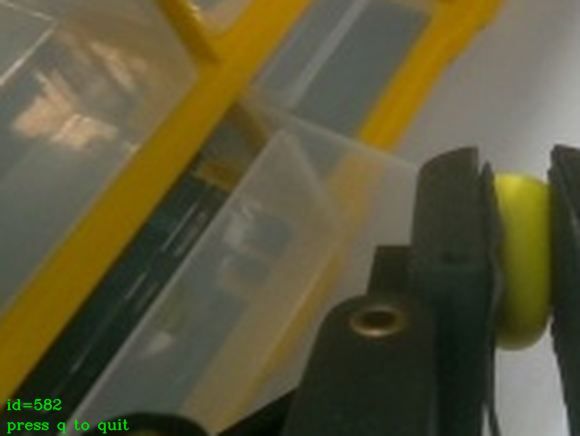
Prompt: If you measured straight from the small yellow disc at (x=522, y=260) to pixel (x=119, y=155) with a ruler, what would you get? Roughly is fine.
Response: 5 in

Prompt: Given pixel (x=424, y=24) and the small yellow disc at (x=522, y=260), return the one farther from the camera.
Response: Pixel (x=424, y=24)

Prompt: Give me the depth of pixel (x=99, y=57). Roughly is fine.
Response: 7 in

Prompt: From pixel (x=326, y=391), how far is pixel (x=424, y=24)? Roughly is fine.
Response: 11 in

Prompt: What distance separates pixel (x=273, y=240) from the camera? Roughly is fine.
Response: 10 in

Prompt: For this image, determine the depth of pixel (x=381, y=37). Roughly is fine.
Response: 12 in

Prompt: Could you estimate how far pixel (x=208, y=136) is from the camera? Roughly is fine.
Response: 9 in

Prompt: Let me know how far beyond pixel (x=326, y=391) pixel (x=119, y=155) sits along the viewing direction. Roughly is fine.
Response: 6 in

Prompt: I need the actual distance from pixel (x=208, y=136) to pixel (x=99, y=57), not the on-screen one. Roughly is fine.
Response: 2 in

